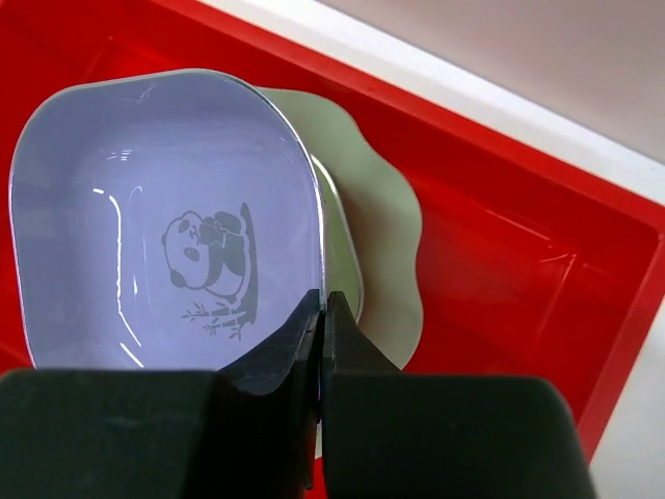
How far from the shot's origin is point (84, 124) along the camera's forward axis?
0.544ft

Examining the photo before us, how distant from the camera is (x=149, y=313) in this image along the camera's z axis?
0.594 feet

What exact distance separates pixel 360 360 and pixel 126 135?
0.15 metres

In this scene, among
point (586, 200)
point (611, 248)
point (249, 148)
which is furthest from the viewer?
point (611, 248)

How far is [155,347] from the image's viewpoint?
0.18 meters

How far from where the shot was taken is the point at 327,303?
12.6 cm

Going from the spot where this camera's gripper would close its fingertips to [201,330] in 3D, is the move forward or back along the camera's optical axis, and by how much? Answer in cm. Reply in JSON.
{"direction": "forward", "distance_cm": 2.8}

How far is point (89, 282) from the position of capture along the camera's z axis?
0.18 meters

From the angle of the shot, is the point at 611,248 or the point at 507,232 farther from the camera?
the point at 507,232

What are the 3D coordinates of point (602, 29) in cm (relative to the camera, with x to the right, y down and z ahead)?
(13.7, -11.4, 21.2)

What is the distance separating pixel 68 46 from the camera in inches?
11.62

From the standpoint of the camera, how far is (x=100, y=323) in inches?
7.25

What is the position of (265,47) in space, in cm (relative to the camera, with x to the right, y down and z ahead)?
(-4.4, -11.4, 23.3)

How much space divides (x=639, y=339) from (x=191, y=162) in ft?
0.75

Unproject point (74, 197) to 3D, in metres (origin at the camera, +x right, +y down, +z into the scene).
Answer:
(-0.118, -0.022, 0.178)

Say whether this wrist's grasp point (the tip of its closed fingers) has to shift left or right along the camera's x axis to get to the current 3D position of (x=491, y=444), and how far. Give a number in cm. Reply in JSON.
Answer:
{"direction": "right", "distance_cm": 1.7}

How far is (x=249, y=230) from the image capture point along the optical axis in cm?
16.9

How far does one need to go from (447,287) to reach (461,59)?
0.537ft

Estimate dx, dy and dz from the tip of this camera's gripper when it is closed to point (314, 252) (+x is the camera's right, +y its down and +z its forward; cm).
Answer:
(-0.5, -1.7, 0.9)

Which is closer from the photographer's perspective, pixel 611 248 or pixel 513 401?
pixel 513 401

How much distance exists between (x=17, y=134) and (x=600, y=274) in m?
0.40

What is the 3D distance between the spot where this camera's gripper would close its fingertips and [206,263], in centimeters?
5.9

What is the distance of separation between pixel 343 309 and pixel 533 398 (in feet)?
0.29

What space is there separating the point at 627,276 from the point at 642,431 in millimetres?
124

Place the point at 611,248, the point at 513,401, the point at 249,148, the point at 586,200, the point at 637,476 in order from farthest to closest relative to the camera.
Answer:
1. the point at 637,476
2. the point at 611,248
3. the point at 586,200
4. the point at 249,148
5. the point at 513,401

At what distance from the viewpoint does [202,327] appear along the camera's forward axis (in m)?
0.18

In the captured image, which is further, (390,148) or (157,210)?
(390,148)
